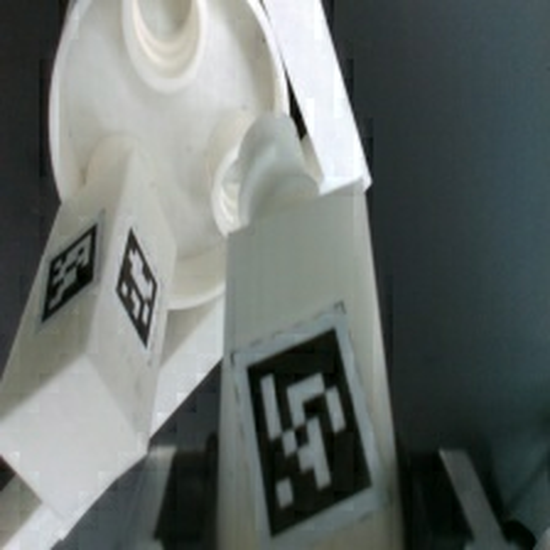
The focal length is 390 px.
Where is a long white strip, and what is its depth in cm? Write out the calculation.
Location: (300, 28)
Edges: (297, 99), (341, 85)
Apparent span = √((341 - 297)² + (99 - 85)²) = 46 px
True span ≈ 2.1 cm
Distance from the camera = focal length · true span / apparent span = 390 · 2.1 / 46 = 17.8 cm
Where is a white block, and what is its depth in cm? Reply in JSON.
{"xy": [79, 384], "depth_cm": 12.4}
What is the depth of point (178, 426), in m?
0.274
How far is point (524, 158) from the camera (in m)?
0.271
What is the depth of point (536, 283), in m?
0.326
